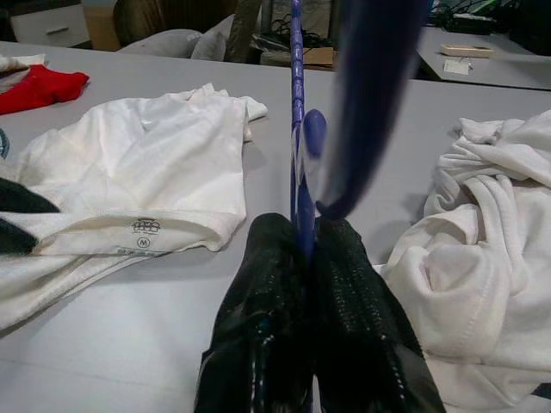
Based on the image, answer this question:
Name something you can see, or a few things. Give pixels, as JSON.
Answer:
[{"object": "hanger", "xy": [295, 104]}]

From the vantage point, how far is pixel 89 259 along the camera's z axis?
0.885ft

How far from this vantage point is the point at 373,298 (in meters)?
0.06

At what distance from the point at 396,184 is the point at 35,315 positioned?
34.3cm

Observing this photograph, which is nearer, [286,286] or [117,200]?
[286,286]

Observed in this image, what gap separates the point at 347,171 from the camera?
0.07 metres

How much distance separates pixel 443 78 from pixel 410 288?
655 mm

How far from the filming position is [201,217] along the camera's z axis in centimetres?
27.7

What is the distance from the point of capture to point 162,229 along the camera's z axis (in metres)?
0.28

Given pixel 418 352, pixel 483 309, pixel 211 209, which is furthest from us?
pixel 211 209

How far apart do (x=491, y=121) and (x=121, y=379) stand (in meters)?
0.58

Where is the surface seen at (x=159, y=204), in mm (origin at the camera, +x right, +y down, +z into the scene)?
(-100, 1, 307)

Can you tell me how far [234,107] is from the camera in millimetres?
389

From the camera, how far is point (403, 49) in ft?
0.16

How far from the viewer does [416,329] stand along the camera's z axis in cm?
17.1

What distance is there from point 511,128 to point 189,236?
38.8 cm

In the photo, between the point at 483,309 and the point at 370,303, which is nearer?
the point at 370,303

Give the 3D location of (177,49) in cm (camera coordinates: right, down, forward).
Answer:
(-36.8, -59.9, 134.0)
